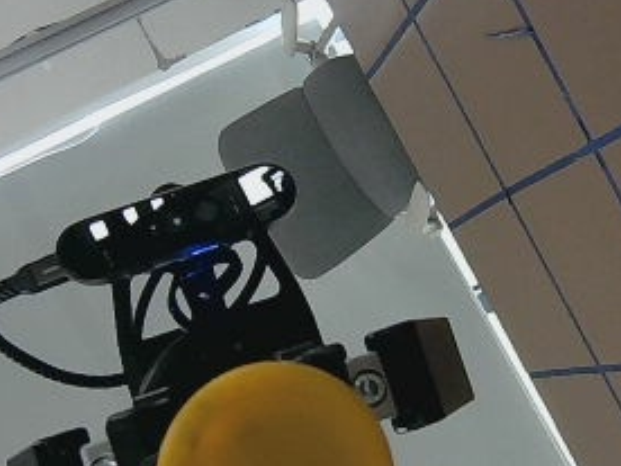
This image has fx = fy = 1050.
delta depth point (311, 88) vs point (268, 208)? 199.5 centimetres
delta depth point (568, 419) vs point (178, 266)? 106.1 centimetres
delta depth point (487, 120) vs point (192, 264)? 84.2 centimetres
